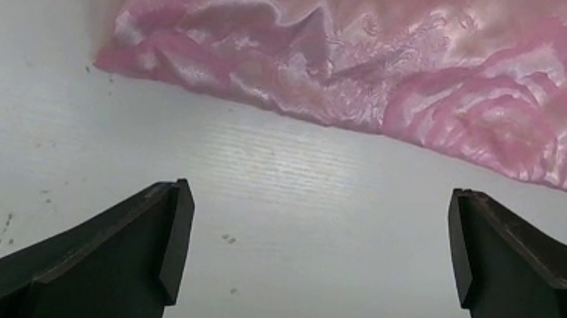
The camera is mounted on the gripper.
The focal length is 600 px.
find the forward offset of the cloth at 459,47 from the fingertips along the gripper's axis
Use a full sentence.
The gripper's remaining advance to be level with the cloth at 459,47 is 180 millimeters.

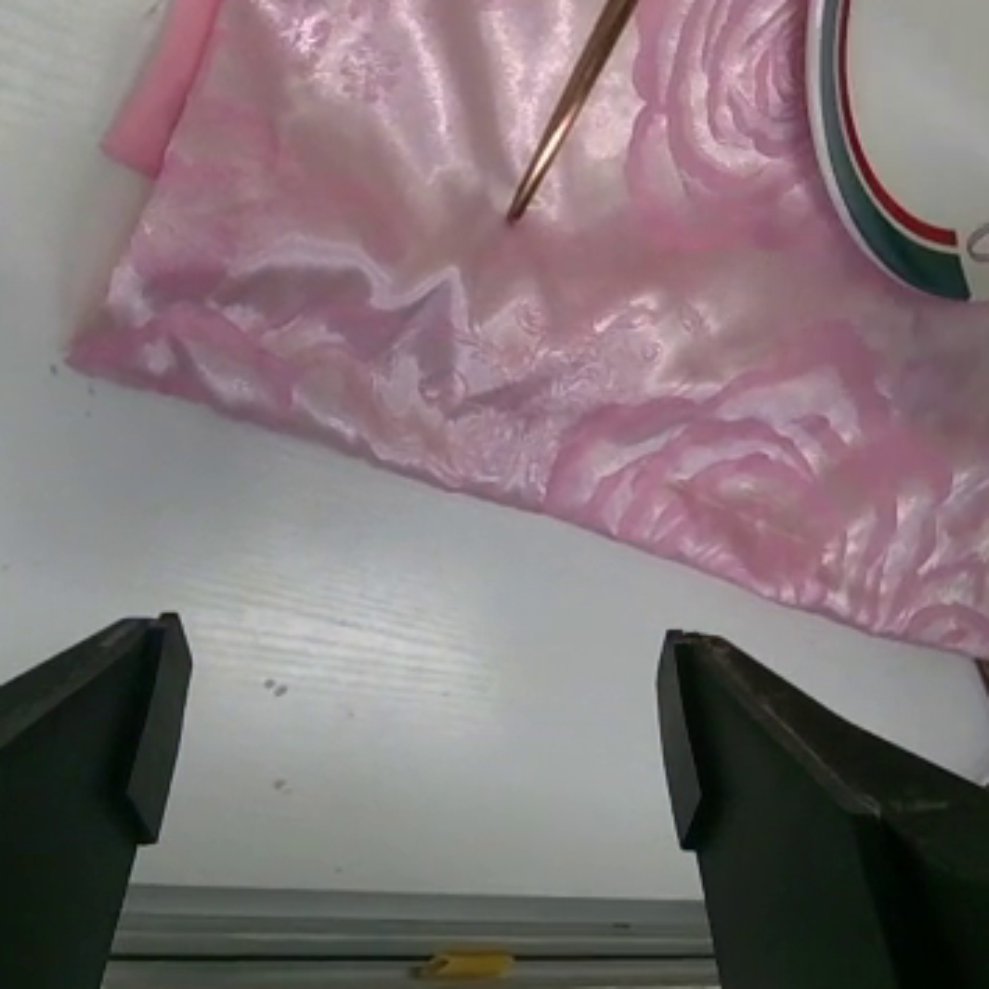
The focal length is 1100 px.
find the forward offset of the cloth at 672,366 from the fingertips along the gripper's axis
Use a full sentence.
The gripper's remaining advance to be level with the cloth at 672,366 is 201 millimeters.

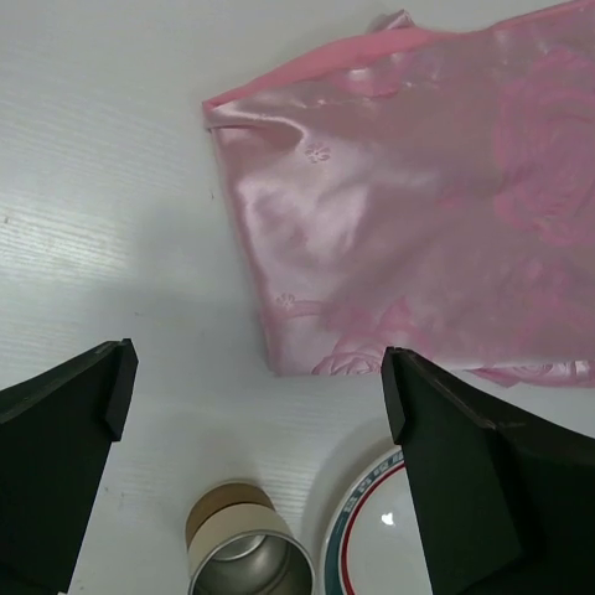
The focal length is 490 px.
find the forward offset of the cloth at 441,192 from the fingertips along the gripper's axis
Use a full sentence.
The gripper's remaining advance to be level with the cloth at 441,192 is 218 millimeters.

